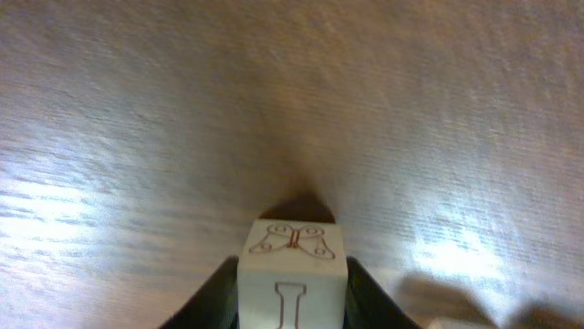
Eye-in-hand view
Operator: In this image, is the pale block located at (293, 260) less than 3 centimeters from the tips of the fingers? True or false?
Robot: true
